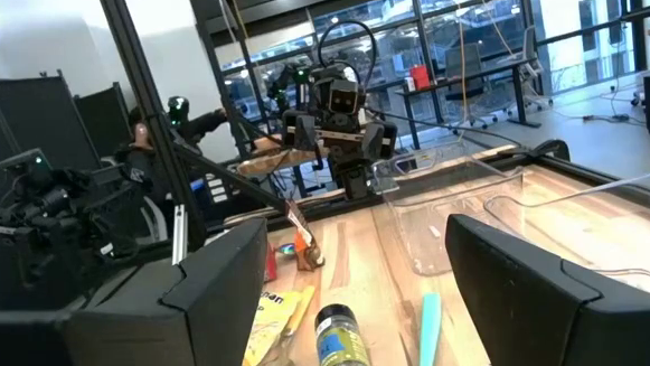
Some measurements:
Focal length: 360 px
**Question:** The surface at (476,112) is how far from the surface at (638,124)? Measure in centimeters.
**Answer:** 161.8 centimeters

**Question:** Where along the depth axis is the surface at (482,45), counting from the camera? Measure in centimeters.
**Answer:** 434.4 centimeters

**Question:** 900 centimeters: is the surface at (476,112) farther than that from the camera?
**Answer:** No

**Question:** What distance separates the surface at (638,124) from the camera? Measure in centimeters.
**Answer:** 339.8 centimeters

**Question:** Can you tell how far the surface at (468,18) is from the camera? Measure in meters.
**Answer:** 4.266 meters

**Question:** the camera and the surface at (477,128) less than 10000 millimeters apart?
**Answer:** Yes

